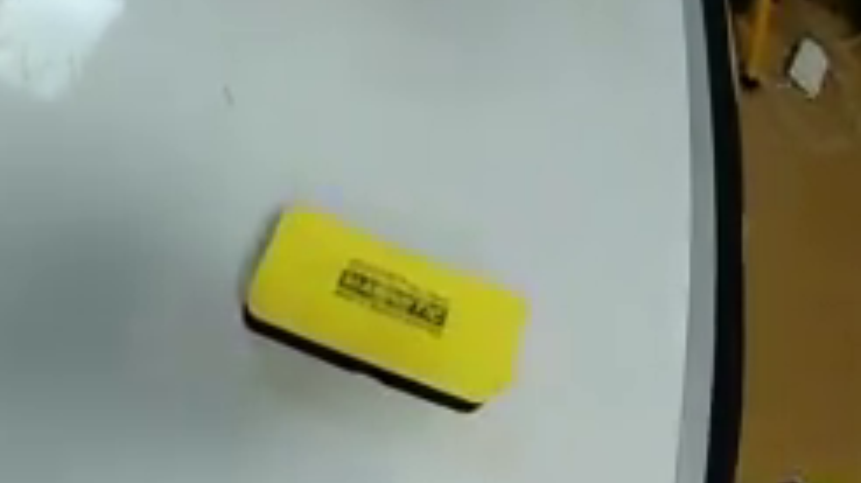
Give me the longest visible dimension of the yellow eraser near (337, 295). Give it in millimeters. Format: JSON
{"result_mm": 110}
